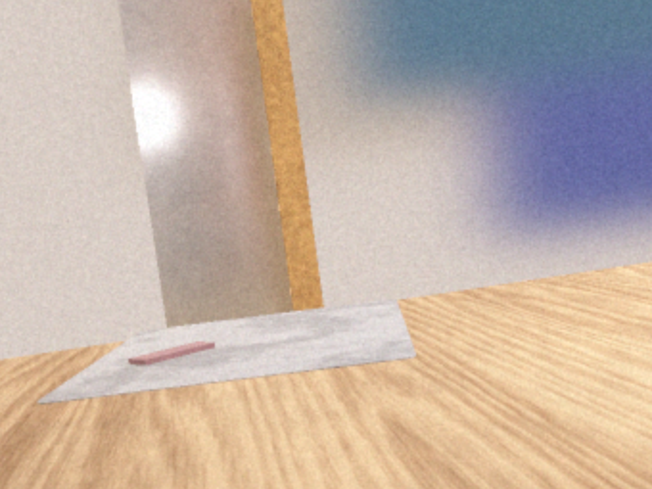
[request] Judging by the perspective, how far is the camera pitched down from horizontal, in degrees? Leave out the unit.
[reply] 3
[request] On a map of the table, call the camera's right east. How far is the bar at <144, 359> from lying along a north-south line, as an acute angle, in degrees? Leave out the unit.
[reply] 47
